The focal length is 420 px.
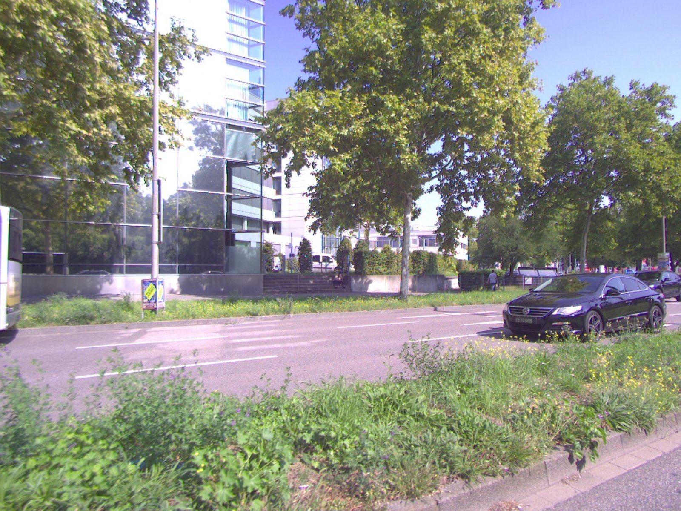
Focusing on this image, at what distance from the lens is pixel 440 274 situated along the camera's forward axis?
3261cm

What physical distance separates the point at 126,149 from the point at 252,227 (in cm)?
1076

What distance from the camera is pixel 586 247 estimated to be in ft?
102

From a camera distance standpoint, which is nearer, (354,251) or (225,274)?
(225,274)

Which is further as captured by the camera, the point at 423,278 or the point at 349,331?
the point at 423,278

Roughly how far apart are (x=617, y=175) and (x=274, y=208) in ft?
171

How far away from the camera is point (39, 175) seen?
23.4 m

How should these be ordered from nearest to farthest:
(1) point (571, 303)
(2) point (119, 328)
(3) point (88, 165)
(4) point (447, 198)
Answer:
1. (1) point (571, 303)
2. (2) point (119, 328)
3. (3) point (88, 165)
4. (4) point (447, 198)

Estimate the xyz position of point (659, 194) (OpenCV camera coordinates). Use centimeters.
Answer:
(1795, -329, 2395)

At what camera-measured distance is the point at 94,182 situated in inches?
540

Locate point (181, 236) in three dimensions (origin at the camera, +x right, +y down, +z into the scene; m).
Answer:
(-8.69, -1.01, 22.72)

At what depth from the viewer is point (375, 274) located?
96.2 feet

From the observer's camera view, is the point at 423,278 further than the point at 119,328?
Yes

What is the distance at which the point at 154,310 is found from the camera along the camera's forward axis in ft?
40.1

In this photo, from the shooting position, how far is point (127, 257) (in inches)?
834

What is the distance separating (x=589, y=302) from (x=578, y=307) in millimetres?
236

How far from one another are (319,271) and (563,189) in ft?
52.8

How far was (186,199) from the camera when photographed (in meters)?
31.4

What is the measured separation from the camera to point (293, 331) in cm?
964

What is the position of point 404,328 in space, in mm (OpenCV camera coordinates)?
(1556, 1713, 10220)

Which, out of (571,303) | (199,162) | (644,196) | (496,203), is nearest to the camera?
(571,303)

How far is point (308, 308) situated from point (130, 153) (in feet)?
26.4

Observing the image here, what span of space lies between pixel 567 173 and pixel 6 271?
101 feet
